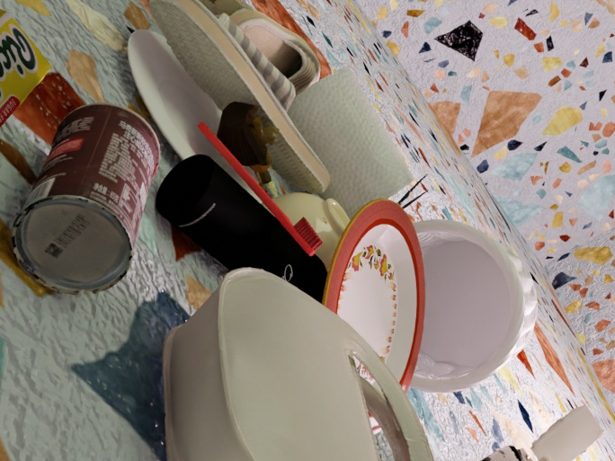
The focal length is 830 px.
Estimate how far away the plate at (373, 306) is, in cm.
80.3
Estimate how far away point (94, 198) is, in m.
0.483
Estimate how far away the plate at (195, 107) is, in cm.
82.5
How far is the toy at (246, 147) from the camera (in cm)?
81.2
